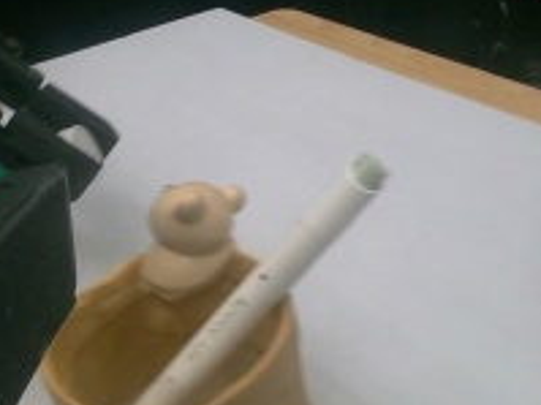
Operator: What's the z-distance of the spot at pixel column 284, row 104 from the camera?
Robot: Its depth is about 18.3 inches.
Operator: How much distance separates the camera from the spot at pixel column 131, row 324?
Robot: It's 8.3 inches away.
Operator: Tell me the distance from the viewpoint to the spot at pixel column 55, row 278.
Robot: It's roughly 3.5 inches from the lens.
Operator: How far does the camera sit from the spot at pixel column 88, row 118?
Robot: The camera is 10.2 inches from the spot at pixel column 88, row 118.
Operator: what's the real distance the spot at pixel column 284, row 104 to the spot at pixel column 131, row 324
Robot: Estimated: 11.3 inches.
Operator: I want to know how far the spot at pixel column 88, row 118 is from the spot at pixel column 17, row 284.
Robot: approx 7.8 inches
